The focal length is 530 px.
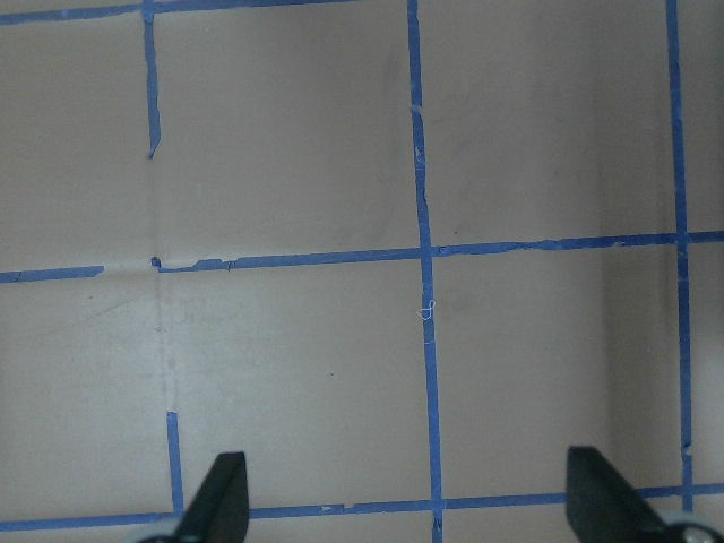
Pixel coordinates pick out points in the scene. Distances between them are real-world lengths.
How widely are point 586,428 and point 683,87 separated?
32.7 cm

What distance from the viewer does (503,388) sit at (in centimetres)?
49.3

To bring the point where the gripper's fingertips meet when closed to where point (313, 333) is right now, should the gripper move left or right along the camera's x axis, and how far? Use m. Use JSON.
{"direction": "left", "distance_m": 0.059}

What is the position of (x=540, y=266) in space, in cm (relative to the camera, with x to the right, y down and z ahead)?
(16.3, -0.5, 48.8)

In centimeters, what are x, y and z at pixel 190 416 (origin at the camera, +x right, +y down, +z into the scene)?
(-16.4, 13.7, 49.6)

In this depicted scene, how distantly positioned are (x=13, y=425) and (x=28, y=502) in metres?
0.076

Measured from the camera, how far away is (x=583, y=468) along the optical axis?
134 mm

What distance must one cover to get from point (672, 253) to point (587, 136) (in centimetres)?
13.5

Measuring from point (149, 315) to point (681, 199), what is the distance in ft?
1.657

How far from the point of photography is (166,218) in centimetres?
48.8

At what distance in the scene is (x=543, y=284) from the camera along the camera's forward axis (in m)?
0.489

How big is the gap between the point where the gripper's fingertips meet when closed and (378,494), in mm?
371

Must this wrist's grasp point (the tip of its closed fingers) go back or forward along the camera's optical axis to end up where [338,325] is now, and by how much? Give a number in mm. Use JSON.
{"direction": "forward", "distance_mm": 331}

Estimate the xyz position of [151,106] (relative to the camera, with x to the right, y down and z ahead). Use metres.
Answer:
(-0.196, -0.152, 0.484)

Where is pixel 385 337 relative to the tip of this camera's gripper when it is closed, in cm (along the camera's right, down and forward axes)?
(0.8, 0.4, 33.2)

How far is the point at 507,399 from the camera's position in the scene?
0.493 metres

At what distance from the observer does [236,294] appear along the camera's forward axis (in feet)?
1.610

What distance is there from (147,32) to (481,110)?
12.37 inches

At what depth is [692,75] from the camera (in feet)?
1.574

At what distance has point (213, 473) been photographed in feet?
0.431

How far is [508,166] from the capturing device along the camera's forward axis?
48.5 centimetres

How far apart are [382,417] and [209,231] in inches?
9.36
